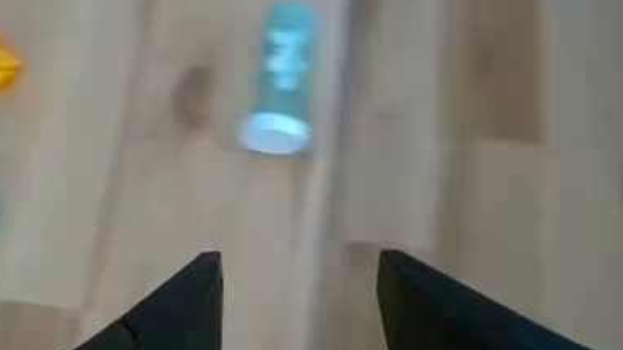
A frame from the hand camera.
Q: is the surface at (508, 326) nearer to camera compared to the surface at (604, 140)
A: yes
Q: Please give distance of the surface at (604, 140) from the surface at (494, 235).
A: I'd say 0.064 m.
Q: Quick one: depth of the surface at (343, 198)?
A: Depth: 0.222 m.
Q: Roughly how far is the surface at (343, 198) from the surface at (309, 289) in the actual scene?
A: It's about 0.040 m.
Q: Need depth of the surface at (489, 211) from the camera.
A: It's about 0.221 m away.
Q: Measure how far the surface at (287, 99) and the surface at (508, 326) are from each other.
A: I get 0.166 m.
